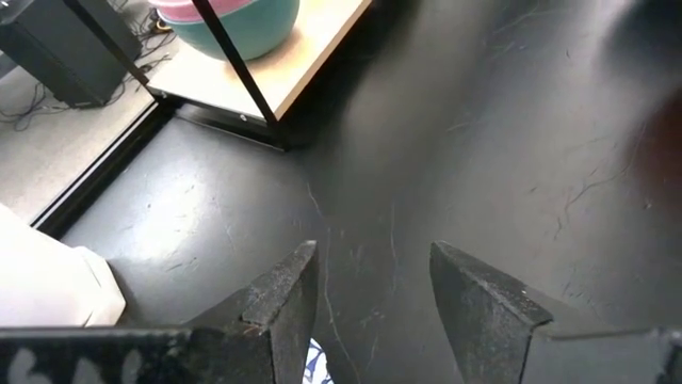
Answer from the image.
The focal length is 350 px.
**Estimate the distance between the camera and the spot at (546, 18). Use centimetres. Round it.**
37 centimetres

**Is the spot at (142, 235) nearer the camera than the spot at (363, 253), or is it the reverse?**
The spot at (363, 253)

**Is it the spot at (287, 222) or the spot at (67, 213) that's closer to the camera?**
The spot at (287, 222)

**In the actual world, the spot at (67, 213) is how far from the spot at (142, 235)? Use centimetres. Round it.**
12 centimetres

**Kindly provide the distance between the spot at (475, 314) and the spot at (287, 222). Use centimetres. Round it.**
25 centimetres

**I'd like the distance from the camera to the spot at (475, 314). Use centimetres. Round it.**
8 centimetres

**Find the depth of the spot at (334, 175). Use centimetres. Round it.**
33 centimetres

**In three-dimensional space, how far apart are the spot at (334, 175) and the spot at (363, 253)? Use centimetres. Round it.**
9 centimetres

